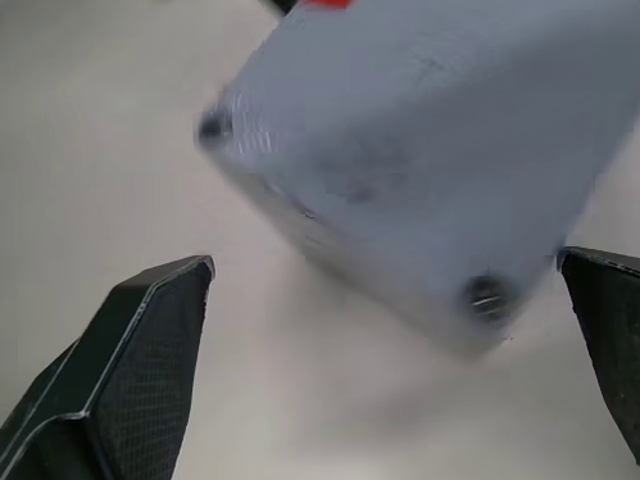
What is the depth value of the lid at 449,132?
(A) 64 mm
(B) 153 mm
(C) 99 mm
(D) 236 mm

C

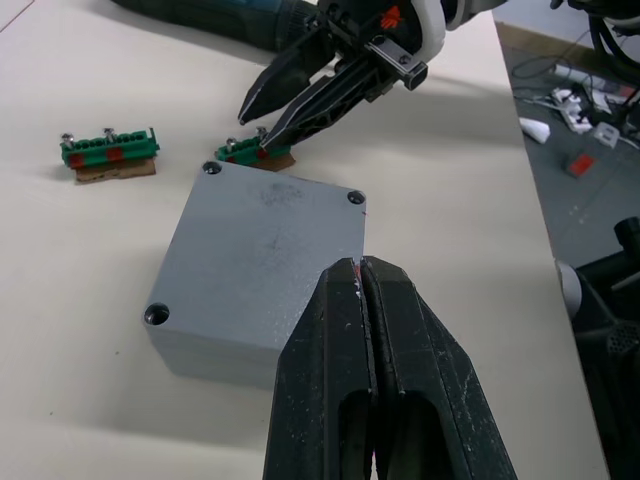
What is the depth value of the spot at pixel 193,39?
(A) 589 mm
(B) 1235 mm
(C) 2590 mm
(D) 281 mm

D

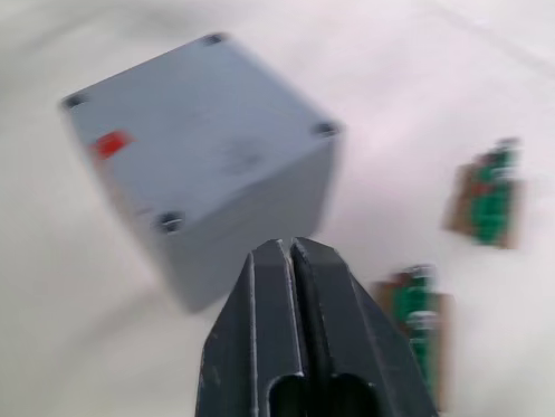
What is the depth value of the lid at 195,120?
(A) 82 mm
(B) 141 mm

B

